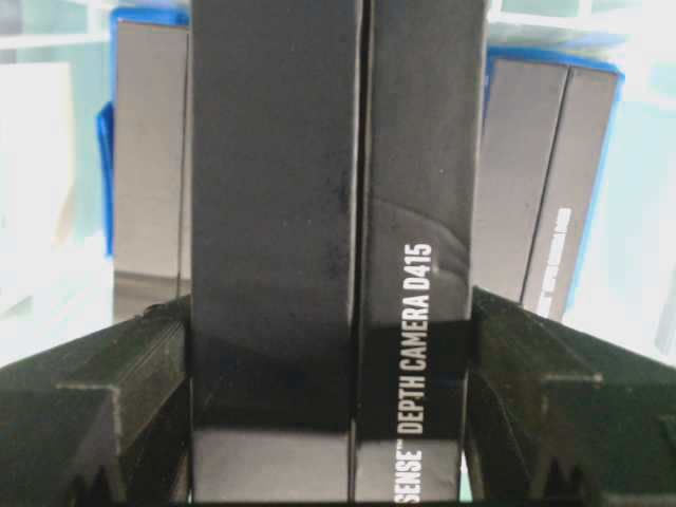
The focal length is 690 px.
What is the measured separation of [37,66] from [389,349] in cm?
25.8

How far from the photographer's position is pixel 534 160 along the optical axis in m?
0.288

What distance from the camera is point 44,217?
335 mm

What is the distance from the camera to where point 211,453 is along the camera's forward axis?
0.412ft

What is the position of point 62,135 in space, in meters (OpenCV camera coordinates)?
(-0.134, -0.064, 0.340)

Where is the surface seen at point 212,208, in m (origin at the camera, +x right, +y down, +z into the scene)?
(-0.021, -0.010, 0.117)

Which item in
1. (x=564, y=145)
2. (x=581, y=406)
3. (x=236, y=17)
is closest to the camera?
(x=581, y=406)

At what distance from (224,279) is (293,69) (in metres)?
0.037

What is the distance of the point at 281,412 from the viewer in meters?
0.124

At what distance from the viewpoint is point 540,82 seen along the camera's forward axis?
27.7cm

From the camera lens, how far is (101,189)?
0.390 meters

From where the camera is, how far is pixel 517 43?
0.292m

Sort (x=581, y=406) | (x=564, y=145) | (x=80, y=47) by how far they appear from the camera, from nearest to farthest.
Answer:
(x=581, y=406) → (x=564, y=145) → (x=80, y=47)

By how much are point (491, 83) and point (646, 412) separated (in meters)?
0.222

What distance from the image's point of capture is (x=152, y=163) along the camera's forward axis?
0.305 m

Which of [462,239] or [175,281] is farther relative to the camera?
[175,281]

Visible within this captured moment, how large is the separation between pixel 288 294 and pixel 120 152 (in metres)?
0.211

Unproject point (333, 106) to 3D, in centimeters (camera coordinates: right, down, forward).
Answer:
(0.0, -2.6, 11.3)

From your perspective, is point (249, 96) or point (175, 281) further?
point (175, 281)

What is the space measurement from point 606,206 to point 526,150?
108 millimetres

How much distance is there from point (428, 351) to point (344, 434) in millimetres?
22

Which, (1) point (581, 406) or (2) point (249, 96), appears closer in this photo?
(1) point (581, 406)

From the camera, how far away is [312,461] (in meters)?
0.126
